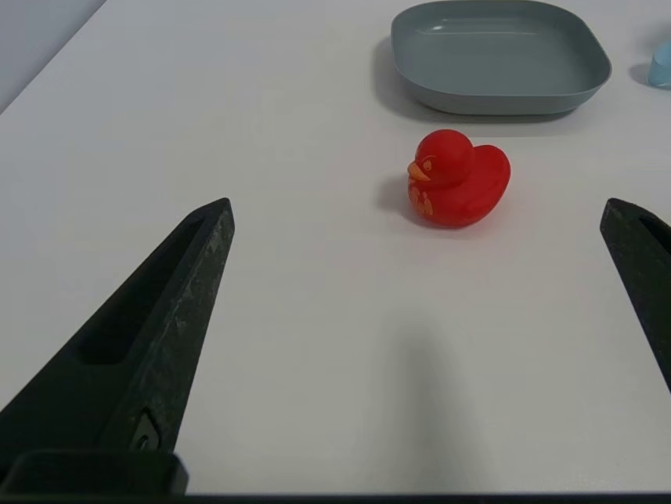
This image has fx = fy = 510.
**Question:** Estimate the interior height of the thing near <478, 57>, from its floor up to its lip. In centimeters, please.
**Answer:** 2.0

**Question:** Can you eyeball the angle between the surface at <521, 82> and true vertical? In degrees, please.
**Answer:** 86

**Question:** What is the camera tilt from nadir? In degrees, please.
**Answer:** 42

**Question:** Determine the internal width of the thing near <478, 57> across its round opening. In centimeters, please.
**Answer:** 13.1

